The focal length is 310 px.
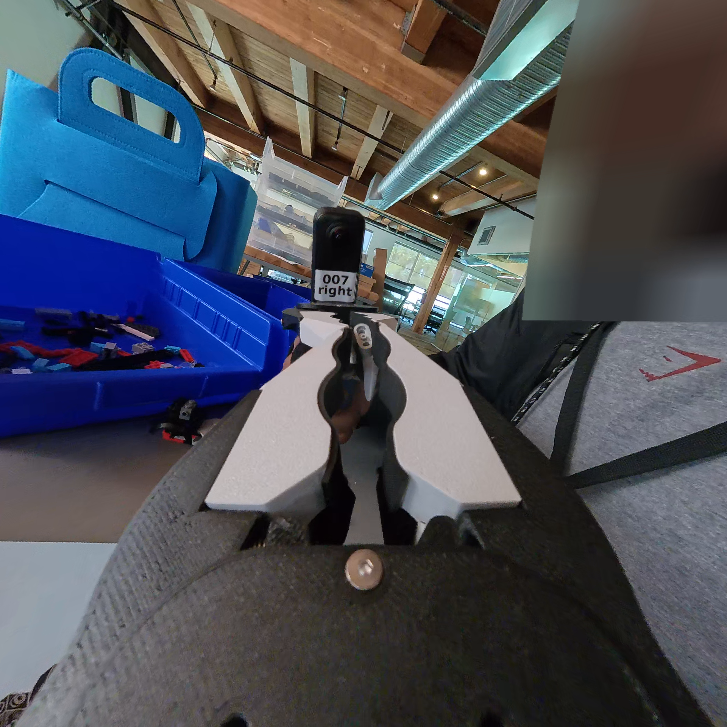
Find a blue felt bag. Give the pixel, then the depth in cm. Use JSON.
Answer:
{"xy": [102, 165], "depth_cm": 44.1}

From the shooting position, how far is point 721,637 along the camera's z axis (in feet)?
0.504

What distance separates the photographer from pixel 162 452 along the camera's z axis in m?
0.240

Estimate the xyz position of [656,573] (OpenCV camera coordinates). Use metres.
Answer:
(0.175, 0.125, 0.182)

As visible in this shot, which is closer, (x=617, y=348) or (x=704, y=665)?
(x=704, y=665)

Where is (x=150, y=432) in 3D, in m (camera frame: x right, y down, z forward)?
(-0.170, 0.056, 0.245)

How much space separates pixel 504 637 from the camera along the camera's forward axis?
0.043m

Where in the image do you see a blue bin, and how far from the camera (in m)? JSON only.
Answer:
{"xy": [220, 377], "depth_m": 0.287}

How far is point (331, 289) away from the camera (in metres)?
0.291

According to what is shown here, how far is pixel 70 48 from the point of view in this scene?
4040mm

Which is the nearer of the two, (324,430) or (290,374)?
(324,430)

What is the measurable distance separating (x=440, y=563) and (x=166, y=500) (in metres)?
0.057

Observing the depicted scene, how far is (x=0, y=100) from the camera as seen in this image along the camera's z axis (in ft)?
11.215

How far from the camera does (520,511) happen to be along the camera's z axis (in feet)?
0.205

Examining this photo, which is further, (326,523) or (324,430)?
(326,523)

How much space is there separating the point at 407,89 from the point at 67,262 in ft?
13.039

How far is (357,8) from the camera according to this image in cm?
289.7

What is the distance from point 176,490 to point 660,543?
0.264 metres

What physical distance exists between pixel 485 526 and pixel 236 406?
0.231 feet
